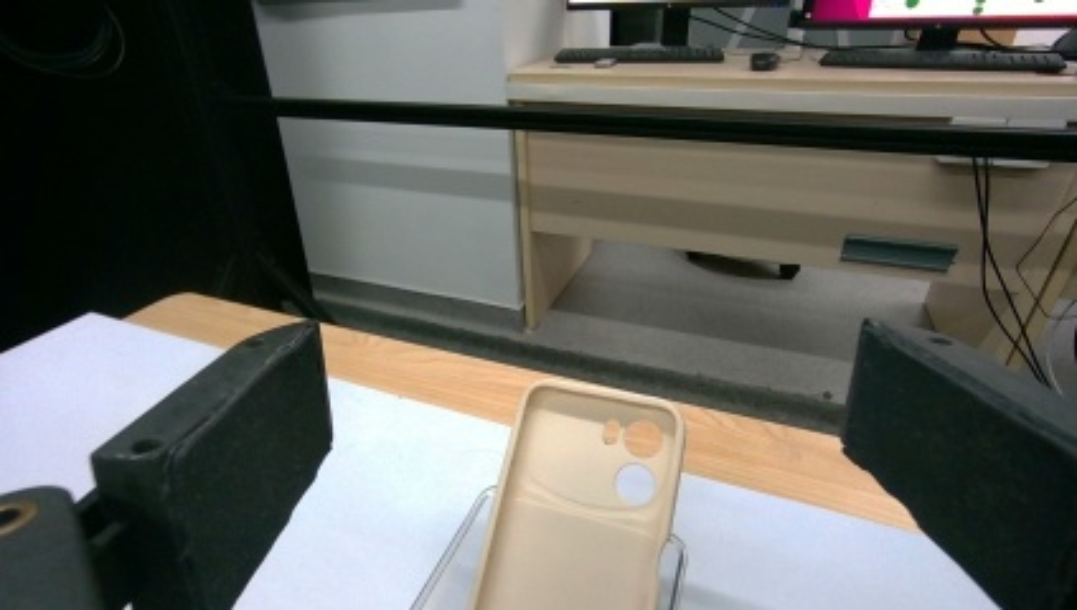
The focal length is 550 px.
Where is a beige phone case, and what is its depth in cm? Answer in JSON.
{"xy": [580, 519], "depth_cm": 25.3}
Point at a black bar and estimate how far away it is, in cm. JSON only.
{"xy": [880, 135], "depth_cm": 84.0}
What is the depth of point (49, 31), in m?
1.17
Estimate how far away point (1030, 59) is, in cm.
108.9
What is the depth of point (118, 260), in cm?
136.9
